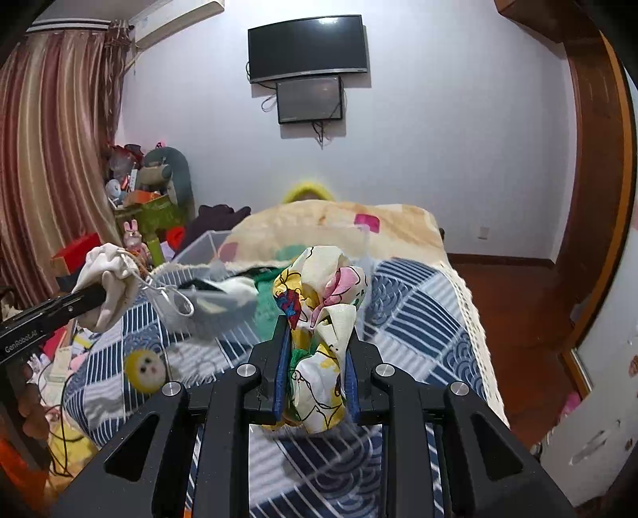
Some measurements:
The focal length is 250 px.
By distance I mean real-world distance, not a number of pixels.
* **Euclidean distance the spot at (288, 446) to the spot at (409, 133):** 1.59 m
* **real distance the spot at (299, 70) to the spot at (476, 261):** 1.80 m
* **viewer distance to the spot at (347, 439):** 0.16 m
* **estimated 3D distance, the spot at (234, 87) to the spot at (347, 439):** 1.81 m
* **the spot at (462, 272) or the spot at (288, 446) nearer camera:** The spot at (288, 446)
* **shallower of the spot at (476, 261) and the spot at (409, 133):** The spot at (409, 133)
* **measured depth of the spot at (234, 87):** 1.27 m
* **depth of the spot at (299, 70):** 1.13 m
